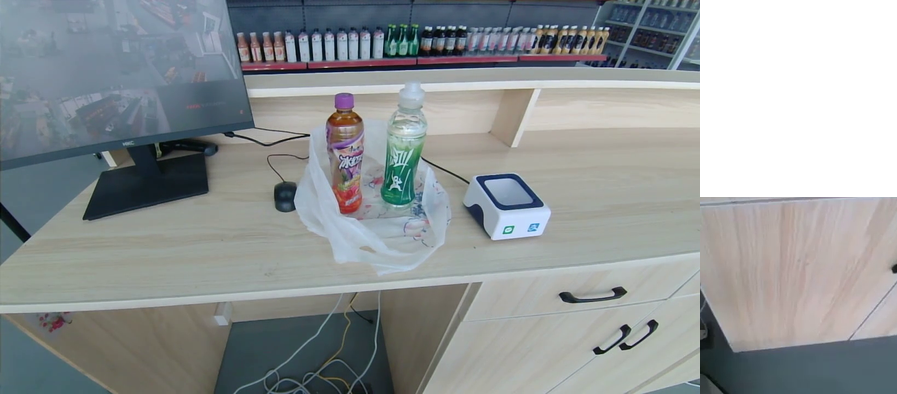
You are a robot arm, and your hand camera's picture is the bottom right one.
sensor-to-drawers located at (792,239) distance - 19 inches
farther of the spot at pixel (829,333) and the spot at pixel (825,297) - the spot at pixel (829,333)
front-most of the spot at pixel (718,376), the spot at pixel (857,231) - the spot at pixel (857,231)
